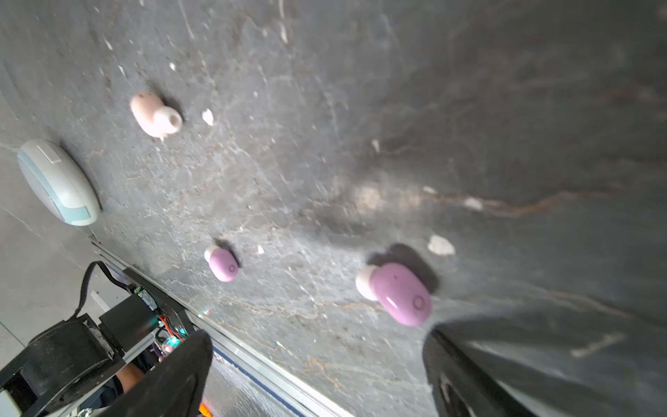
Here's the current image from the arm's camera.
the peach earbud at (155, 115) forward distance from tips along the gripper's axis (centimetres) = 6.5
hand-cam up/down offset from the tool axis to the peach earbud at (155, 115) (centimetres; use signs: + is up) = +7.4
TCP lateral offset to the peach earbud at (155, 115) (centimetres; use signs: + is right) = -8.2
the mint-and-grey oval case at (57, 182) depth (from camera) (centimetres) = 27.5
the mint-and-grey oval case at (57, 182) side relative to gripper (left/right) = left
